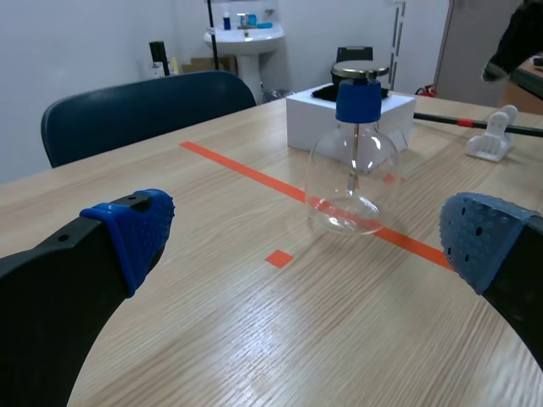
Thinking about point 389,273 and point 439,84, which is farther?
point 439,84

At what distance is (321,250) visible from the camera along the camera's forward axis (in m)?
0.315

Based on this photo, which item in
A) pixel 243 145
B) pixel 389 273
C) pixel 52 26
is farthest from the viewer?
pixel 52 26

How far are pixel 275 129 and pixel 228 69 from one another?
7.049 feet

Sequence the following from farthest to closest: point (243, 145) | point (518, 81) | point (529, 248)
point (518, 81) > point (243, 145) > point (529, 248)

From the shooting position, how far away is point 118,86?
1.998 feet

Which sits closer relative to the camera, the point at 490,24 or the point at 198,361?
the point at 198,361

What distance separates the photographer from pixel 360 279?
0.282 meters

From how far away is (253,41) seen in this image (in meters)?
2.265

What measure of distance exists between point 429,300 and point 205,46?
8.812 feet

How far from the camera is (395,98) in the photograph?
1.557 ft

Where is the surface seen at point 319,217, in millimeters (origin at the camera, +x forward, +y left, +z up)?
(330, -44, -8)

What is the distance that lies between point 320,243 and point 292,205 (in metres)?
0.075

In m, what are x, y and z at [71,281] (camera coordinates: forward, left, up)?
(0.071, 0.044, -0.016)

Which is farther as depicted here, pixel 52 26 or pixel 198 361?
pixel 52 26

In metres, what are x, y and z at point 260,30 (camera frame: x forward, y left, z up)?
(2.411, 0.098, 1.307)

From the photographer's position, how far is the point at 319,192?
31.6cm

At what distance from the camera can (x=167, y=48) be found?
217.4cm

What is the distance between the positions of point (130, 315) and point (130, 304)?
0.037 feet

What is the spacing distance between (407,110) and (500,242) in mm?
440

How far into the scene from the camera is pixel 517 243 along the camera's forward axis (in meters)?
0.079

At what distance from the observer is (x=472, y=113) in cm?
66.5

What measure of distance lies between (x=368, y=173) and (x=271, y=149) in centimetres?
25.6
